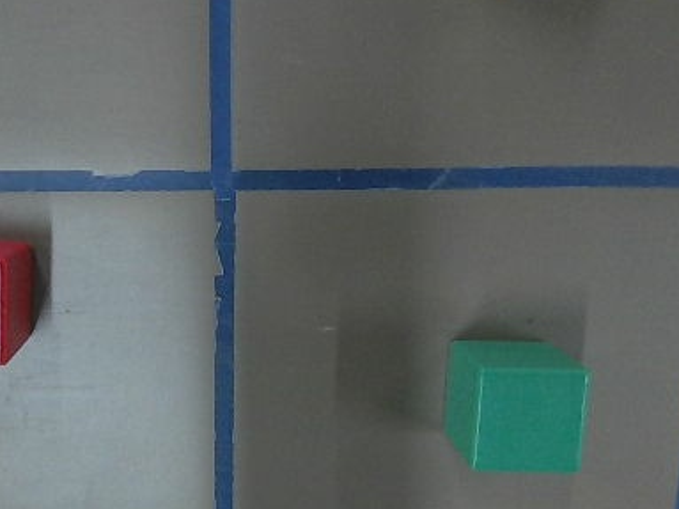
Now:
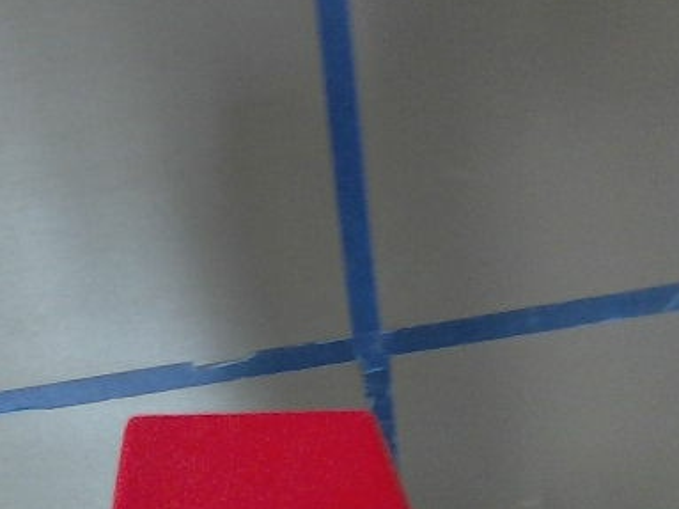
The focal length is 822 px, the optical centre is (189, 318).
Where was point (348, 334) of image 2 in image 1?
[208, 168]
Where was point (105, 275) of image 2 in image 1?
[40, 91]
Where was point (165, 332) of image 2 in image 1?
[77, 144]
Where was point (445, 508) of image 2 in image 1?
[262, 321]
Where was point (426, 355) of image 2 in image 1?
[261, 194]
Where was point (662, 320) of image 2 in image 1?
[427, 194]
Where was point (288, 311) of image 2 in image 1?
[168, 142]
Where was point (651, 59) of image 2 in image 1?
[432, 1]
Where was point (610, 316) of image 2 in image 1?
[392, 185]
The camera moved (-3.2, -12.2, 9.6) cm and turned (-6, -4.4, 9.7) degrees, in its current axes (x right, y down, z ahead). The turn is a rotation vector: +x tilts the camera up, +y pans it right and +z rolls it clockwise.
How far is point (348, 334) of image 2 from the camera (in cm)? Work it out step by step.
In image 1: (208, 168)
Lens distortion: small
With the camera's turn undone = (208, 168) rotated by (6, 4.4, -9.7) degrees = (239, 70)
Shift in y = 70 - 334 = -264 px
Pixels from centre = 70 - 318 = -248 px
Depth = (focal length * move down - pixels from centre * move ahead) / shift = (822 * (-12.2) - (-248) * 9.6) / (-264) = (-10028.4 - (-2380.8)) / (-264) = -7647.6 / (-264) = 29.0 cm
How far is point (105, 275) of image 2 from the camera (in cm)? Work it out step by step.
In image 1: (40, 91)
Lens distortion: small
With the camera's turn undone = (40, 91) rotated by (6, 4.4, -9.7) degrees = (56, 23)
Shift in y = 23 - 275 = -252 px
Pixels from centre = 23 - 318 = -295 px
Depth = (focal length * move down - pixels from centre * move ahead) / shift = (822 * (-12.2) - (-295) * 9.6) / (-252) = (-10028.4 - (-2832)) / (-252) = -7196.4 / (-252) = 28.6 cm
